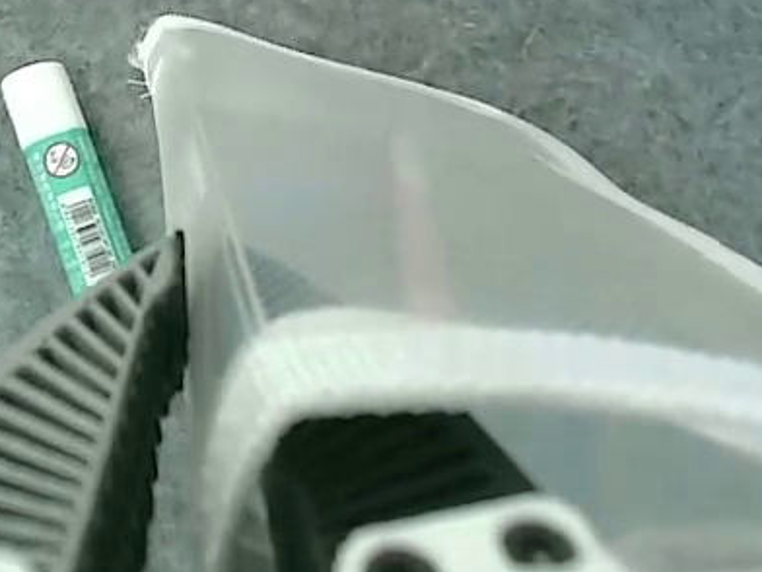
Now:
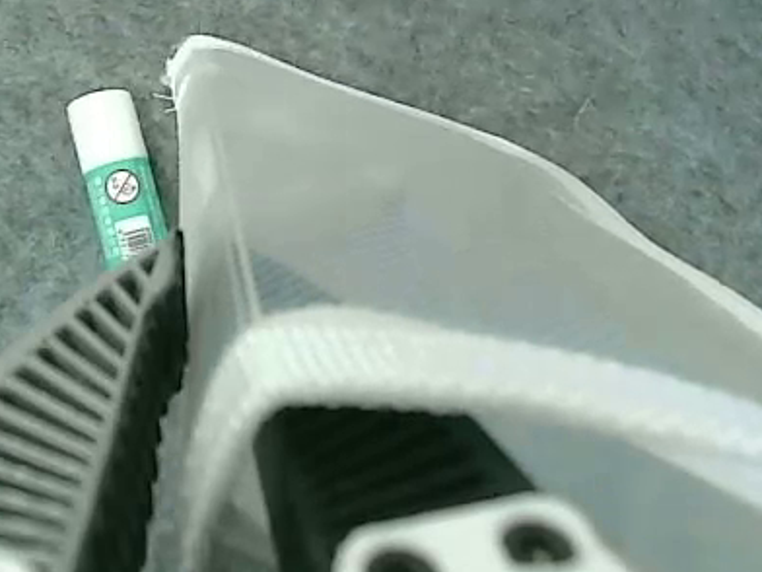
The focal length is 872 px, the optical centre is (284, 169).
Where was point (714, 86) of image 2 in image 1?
[663, 3]
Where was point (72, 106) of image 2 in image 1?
[5, 82]
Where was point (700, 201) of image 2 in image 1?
[656, 120]
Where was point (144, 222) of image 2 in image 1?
[86, 194]
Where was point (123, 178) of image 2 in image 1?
[61, 150]
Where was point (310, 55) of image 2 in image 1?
[247, 11]
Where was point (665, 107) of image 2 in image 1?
[614, 30]
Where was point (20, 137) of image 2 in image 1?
out of view
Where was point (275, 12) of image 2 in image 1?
out of view
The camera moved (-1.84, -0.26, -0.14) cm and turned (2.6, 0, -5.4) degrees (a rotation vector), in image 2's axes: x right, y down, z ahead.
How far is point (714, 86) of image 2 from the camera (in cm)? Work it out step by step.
Match in image 1: (663, 3)
Lens distortion: small
Without the rotation = (663, 3) rotated by (-2.6, 0, 5.4) degrees = (672, 80)
Parallax in x = 672 - 714 = -42 px
Pixels from centre = 672 - 284 = 388 px
Depth = (focal length × move right - pixels from centre × move ahead) / parallax = (872 × (-1.84) - 388 × (-0.14)) / (-42) = (-1604.48 - (-54.32)) / (-42) = -1550.16 / (-42) = 36.9 cm
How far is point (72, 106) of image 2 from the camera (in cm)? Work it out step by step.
Match in image 1: (5, 82)
Lens distortion: small
Without the rotation = (5, 82) rotated by (-2.6, 0, 5.4) degrees = (14, 96)
Parallax in x = 14 - 72 = -58 px
Pixels from centre = 14 - 284 = -270 px
Depth = (focal length × move right - pixels from centre × move ahead) / parallax = (872 × (-1.84) - (-270) × (-0.14)) / (-58) = (-1604.48 - 37.8) / (-58) = -1642.28 / (-58) = 28.3 cm
